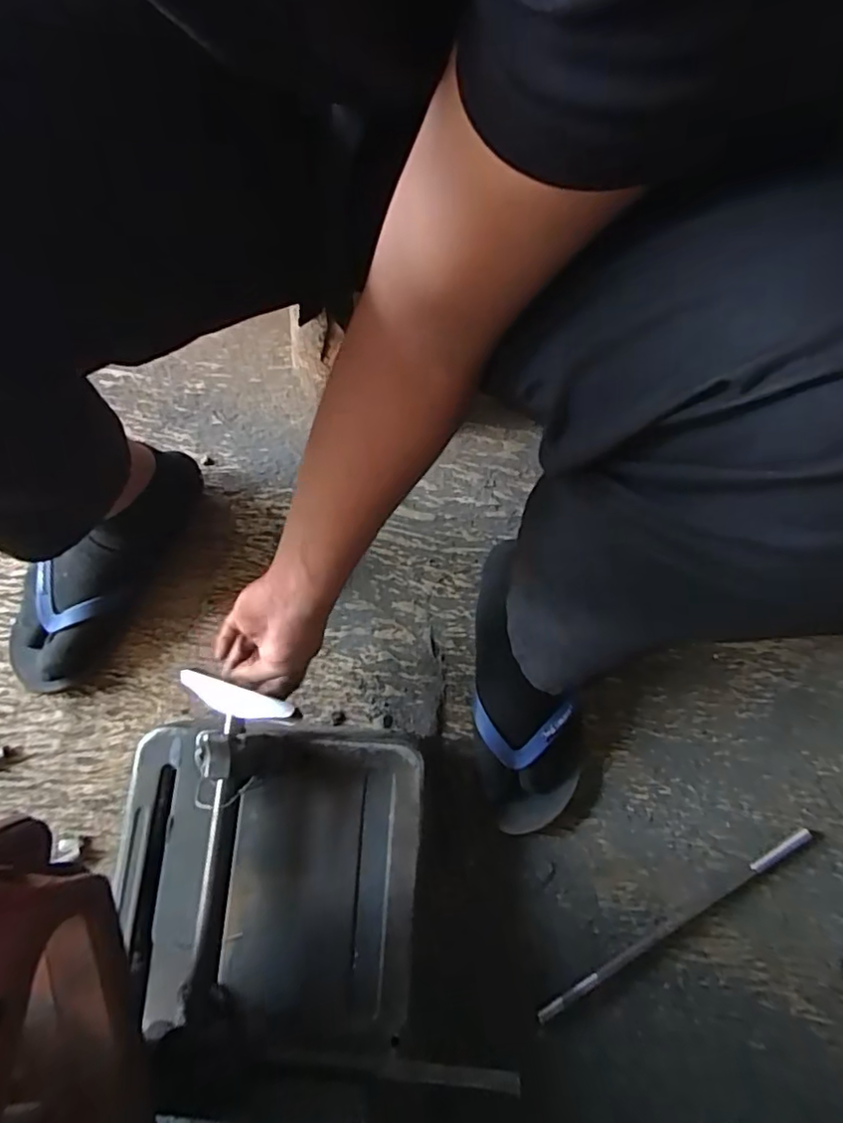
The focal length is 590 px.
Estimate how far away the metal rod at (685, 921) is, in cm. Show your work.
Edges: (538, 1017), (815, 831)
Physical span ≈ 30.1 cm
Apparent span = √((815 - 538)² + (1017 - 831)²) = 334 px
Depth = focal length × physical span / apparent span = 590 × 30.1 / 334 = 53.2 cm
